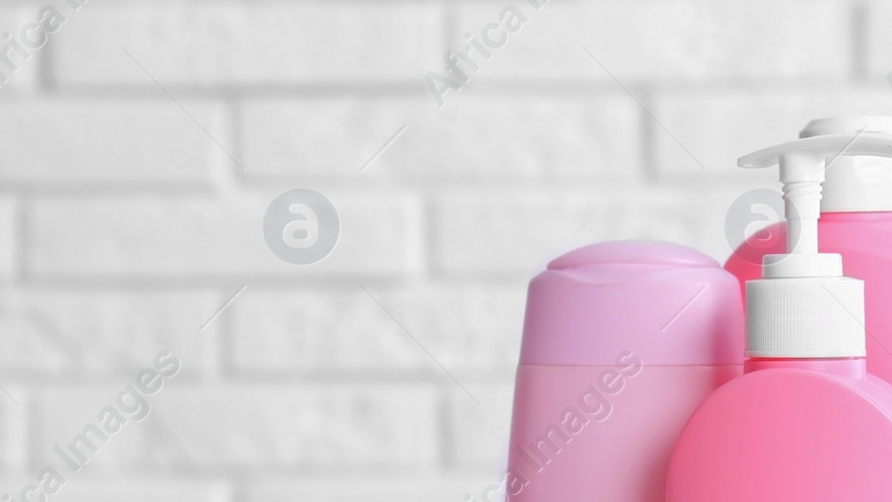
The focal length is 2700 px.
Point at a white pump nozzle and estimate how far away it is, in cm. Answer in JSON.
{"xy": [803, 271], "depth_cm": 67.5}
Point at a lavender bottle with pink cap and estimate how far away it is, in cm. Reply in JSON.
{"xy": [606, 455], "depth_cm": 70.6}
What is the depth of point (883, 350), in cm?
70.3
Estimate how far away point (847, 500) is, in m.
0.660
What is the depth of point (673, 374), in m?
0.706
